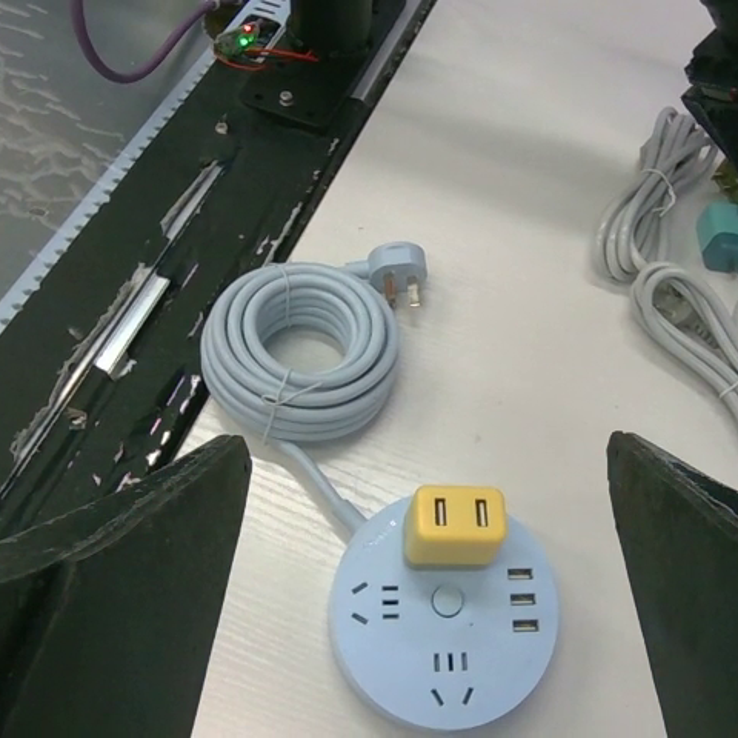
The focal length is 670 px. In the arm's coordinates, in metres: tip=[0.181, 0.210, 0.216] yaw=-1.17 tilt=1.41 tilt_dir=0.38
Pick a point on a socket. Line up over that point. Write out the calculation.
Socket: pixel (442, 631)
Where the gripper would land: (363, 602)
Error right in the picture: about 0.037 m
Error up in the picture: about -0.011 m
Picture right, in the arm's axes = (cos(yaw), sin(yaw)) = (cos(-1.17), sin(-1.17)) = (0.390, -0.921)
Picture up, in the arm's axes = (-sin(yaw), cos(yaw)) = (0.921, 0.390)
Move = error right * picture right + error up * picture up = 0.037 * (0.390, -0.921) + (-0.011) * (0.921, 0.390) = (0.004, -0.038) m
New position = tip + move = (0.181, 0.210) + (0.004, -0.038) = (0.185, 0.172) m
Distance to move = sqrt(0.004^2 + (-0.038)^2) = 0.038 m
Lined up before the move (within 0.02 m)? 0.038 >= 0.02, so no
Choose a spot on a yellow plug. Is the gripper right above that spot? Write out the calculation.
Yellow plug: pixel (455, 523)
Where the gripper would land: (363, 602)
Error right in the picture: about 0.035 m
Error up in the picture: about 0.025 m
Picture right, in the arm's axes = (cos(yaw), sin(yaw)) = (cos(-1.17), sin(-1.17)) = (0.390, -0.921)
Picture up, in the arm's axes = (-sin(yaw), cos(yaw)) = (0.921, 0.390)
Move = error right * picture right + error up * picture up = 0.035 * (0.390, -0.921) + 0.025 * (0.921, 0.390) = (0.037, -0.022) m
New position = tip + move = (0.181, 0.210) + (0.037, -0.022) = (0.218, 0.188) m
Distance to move = sqrt(0.037^2 + (-0.022)^2) = 0.043 m
Lined up (within 0.02 m)? 0.043 >= 0.02, so no
